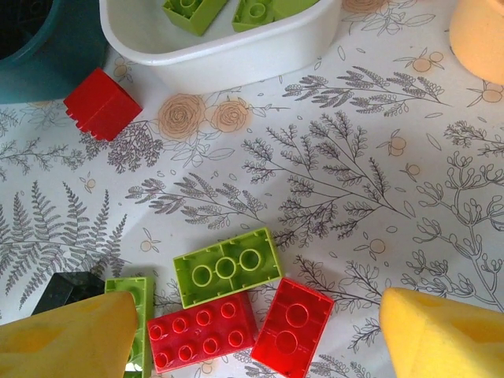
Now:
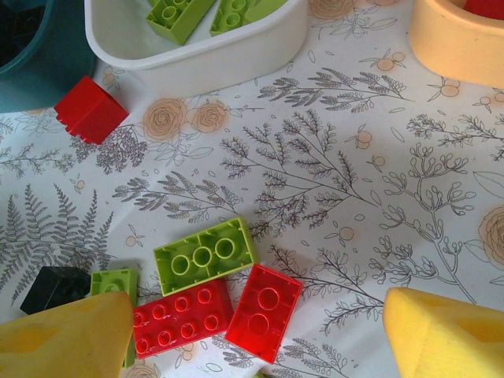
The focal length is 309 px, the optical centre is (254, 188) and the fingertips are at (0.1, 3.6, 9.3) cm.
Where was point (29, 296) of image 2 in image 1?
[41, 302]
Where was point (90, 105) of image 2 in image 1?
[103, 100]
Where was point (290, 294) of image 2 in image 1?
[321, 311]
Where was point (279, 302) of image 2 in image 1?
[309, 320]
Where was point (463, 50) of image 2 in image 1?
out of view
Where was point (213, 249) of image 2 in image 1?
[237, 260]
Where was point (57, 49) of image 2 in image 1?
[68, 37]
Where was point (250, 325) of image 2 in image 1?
[278, 342]
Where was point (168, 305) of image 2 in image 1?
[189, 319]
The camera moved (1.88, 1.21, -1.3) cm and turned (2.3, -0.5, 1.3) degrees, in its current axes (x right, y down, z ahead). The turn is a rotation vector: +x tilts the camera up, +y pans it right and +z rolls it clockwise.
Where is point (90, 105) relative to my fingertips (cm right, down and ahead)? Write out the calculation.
In image 1: (103, 100)
Lens distortion: small
With the camera's turn undone = (103, 100) rotated by (-2.3, 0.5, -1.3) degrees = (106, 117)
Shift in x = 106 − 90 = 16 px
Pixels from centre = 106 − 254 = -148 px
Depth = (focal length × move right − pixels from centre × move ahead) / shift = (309 × 1.88 − (-148) × (-1.3)) / 16 = (580.92 − 192.4) / 16 = 388.52 / 16 = 24.3 cm
Right of the camera = (x − centre x) × depth / focal length = (90 − 254) × 24.3 / 309 = -12.9 cm
Down from the camera = (y − centre y) × depth / focal length = (105 − 188) × 24.3 / 309 = -6.5 cm
From the fingertips = (right, down, depth) − fingertips = (-12.9, -6.5, 24.3) − (0.1, 3.6, 9.3) = (-13.0, -10.1, 15.0) cm
Between the fingers? no
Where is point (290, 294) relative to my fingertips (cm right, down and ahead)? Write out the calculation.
In image 1: (321, 311)
Lens distortion: small
With the camera's turn undone = (321, 311) rotated by (-2.3, 0.5, -1.3) degrees = (328, 324)
Shift in x = 328 − 290 = 38 px
Pixels from centre = 328 − 254 = 74 px
Depth = (focal length × move right − pixels from centre × move ahead) / shift = (309 × 1.88 − 74 × (-1.3)) / 38 = (580.92 − (-96.2)) / 38 = 677.12 / 38 = 17.8 cm
Right of the camera = (x − centre x) × depth / focal length = (290 − 254) × 17.8 / 309 = 2.1 cm
Down from the camera = (y − centre y) × depth / focal length = (294 − 188) × 17.8 / 309 = 6.1 cm
From the fingertips = (right, down, depth) − fingertips = (2.1, 6.1, 17.8) − (0.1, 3.6, 9.3) = (2.0, 2.5, 8.5) cm
Between the fingers? no
